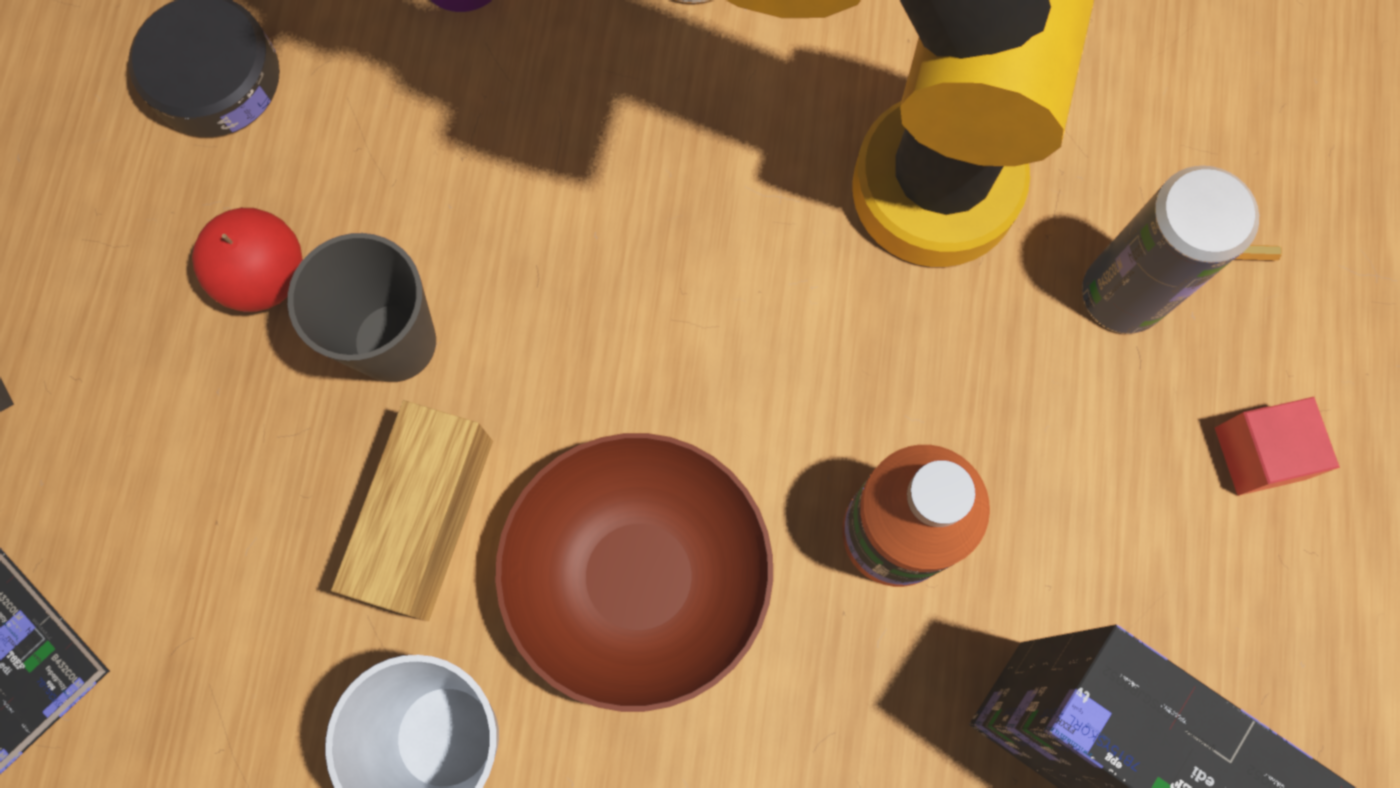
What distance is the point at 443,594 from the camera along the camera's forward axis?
2.332 ft

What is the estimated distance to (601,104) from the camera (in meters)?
0.79

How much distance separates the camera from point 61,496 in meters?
0.72

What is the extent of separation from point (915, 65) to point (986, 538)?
0.924 ft

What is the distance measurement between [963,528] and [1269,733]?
6.28 inches

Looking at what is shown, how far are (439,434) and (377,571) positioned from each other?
8.1 cm

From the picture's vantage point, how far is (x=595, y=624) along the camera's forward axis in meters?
0.70

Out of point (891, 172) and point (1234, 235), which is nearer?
point (1234, 235)

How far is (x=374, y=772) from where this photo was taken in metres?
0.64

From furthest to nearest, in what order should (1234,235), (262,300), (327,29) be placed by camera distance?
1. (327,29)
2. (262,300)
3. (1234,235)

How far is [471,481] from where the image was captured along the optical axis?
2.324 feet

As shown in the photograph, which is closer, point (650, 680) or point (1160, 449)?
point (650, 680)

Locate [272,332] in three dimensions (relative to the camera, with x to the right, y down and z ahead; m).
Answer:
(-0.262, -0.038, 0.750)

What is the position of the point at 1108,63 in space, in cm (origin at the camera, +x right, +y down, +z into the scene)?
(26.5, -21.4, 79.3)

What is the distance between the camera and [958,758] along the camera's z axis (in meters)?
0.69

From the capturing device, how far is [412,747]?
68.6cm

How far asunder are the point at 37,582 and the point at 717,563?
1.300 ft

